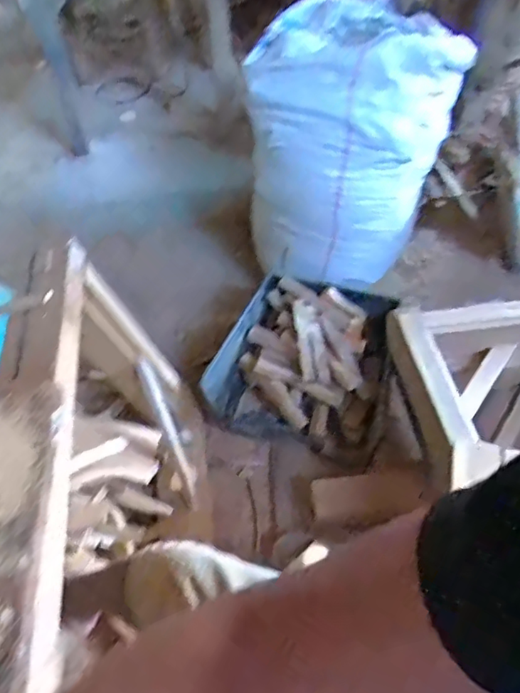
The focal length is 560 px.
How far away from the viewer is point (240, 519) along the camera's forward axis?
124.5 cm

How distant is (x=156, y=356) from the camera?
1238mm

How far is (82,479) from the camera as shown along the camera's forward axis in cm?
112.1

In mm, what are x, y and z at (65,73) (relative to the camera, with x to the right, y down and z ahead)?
(-656, -921, 1850)

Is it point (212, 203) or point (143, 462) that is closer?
point (143, 462)

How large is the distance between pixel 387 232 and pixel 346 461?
606 millimetres

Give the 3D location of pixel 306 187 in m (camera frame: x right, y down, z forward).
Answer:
(0.113, -0.385, 1.354)

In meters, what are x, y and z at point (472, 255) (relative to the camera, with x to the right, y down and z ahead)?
(0.631, -0.270, 1.680)

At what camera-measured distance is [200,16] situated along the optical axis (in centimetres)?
206.2

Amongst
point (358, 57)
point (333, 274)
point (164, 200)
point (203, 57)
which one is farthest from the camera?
point (203, 57)

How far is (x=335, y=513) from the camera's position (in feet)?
4.178

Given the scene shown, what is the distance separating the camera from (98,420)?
47.64 inches

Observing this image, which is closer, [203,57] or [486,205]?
[486,205]

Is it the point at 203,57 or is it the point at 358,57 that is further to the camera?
the point at 203,57

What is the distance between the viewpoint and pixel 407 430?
1.314 m

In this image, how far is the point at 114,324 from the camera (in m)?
1.109

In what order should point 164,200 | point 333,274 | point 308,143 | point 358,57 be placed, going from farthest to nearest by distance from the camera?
point 164,200 > point 333,274 > point 308,143 > point 358,57

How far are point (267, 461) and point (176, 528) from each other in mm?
294

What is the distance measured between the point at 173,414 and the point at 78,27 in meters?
2.056

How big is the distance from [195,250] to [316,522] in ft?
3.749

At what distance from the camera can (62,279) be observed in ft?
3.076

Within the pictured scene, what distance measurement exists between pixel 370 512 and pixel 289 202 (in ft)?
2.523

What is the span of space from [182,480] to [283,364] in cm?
38.1
